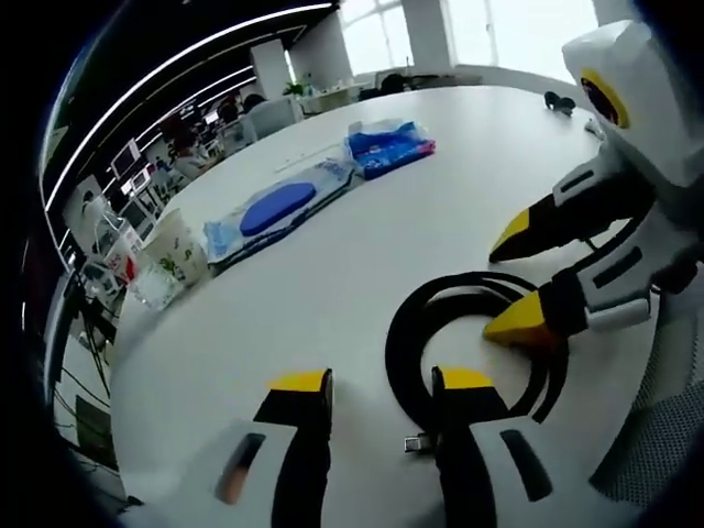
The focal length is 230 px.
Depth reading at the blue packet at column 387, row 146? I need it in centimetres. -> 31.7
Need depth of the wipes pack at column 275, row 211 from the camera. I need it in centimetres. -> 26.1
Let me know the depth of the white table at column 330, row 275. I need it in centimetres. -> 19.1
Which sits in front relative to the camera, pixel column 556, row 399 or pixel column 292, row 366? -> pixel column 556, row 399
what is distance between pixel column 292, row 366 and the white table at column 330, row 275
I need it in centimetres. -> 8.1
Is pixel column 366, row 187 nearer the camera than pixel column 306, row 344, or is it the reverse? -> pixel column 306, row 344
